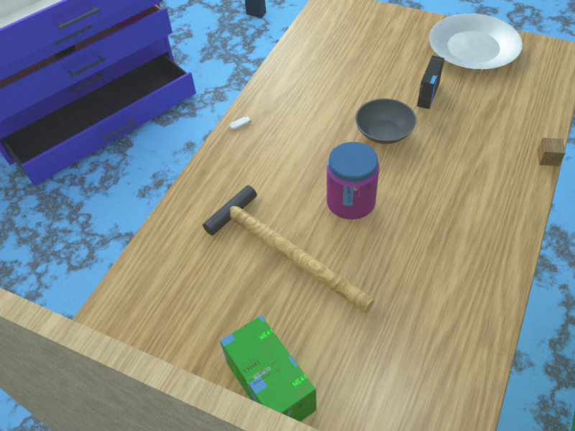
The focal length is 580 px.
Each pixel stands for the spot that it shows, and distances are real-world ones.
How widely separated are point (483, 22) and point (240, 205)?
0.73 meters

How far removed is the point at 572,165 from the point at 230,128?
63.72 inches

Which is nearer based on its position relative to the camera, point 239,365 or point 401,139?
point 239,365

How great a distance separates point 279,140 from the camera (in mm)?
1138

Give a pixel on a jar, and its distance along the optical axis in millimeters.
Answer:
(352, 180), 929 millimeters

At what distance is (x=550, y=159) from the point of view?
1.05 metres

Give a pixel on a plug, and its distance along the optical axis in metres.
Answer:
(239,123), 1.161 metres

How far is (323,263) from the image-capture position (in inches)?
37.82

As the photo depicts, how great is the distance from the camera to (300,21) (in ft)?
4.49

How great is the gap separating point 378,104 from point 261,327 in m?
0.55

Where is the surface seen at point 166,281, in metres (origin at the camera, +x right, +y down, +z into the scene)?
(-0.198, 0.109, 0.955)

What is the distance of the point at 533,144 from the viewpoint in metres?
1.10

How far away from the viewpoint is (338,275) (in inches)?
36.38

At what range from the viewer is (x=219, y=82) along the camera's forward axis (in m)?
2.65

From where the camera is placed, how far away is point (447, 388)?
0.82m

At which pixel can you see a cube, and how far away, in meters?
(550,151), 1.036 meters

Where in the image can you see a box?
(430, 82)

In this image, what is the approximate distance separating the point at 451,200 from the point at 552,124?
0.939 feet

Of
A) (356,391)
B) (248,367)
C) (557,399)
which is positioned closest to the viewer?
(248,367)

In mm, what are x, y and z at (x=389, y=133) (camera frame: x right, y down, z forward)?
(198, -159, 1128)

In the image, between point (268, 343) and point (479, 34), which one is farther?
point (479, 34)
